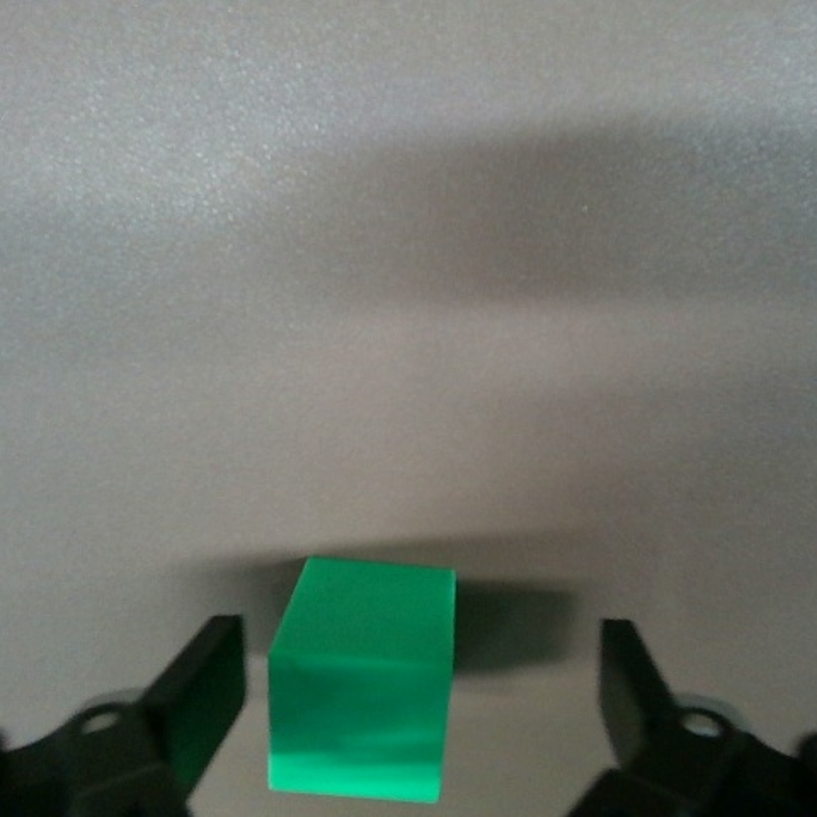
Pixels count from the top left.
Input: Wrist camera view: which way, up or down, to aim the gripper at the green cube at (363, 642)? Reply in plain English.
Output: Up.
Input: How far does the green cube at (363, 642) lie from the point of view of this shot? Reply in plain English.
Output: Maybe 12.9 cm.
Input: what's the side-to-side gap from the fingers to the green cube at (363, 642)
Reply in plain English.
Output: Roughly 1.0 cm left for the green cube at (363, 642).
